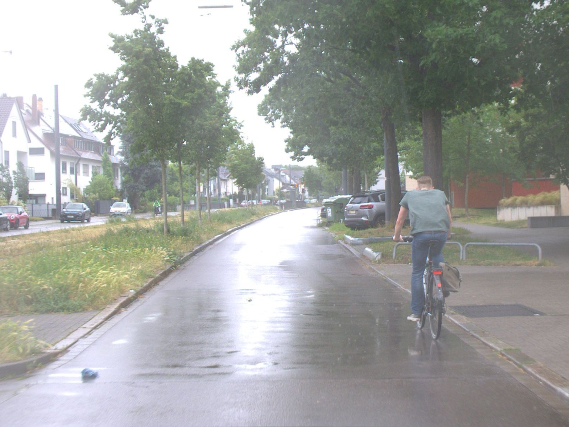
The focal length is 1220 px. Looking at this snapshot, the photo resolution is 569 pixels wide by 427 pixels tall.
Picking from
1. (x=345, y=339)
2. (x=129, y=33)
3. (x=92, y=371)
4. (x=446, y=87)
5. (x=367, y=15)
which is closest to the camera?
(x=92, y=371)

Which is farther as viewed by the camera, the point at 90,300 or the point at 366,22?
the point at 366,22

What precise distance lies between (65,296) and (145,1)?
64.9 feet

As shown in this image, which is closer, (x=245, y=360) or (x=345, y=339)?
(x=245, y=360)

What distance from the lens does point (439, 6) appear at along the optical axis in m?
27.3

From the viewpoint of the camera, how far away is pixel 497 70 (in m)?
26.5

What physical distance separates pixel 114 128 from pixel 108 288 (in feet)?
63.3

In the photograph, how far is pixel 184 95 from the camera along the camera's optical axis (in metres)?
35.7

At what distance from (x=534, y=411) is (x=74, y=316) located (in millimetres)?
8340

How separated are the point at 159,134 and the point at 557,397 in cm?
2719

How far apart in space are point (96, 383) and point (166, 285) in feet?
38.2

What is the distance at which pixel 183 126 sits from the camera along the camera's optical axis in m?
34.9

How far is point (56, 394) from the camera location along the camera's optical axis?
374 inches

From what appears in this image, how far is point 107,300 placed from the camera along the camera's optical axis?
55.5ft

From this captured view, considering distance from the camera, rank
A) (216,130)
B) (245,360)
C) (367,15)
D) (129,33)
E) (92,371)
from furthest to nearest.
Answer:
(216,130) > (129,33) > (367,15) > (245,360) > (92,371)

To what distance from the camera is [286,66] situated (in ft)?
119

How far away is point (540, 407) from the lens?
873cm

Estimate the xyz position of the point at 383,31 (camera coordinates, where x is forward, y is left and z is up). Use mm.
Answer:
(27461, -2242, 4070)

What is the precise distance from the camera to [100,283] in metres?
17.3

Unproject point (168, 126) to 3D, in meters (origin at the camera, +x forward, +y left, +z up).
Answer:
(35.32, 3.37, 2.50)

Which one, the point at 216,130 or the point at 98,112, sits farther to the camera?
the point at 216,130

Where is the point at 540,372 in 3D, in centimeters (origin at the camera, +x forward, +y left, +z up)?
(1014, -213, -131)

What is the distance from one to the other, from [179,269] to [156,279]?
3826 mm
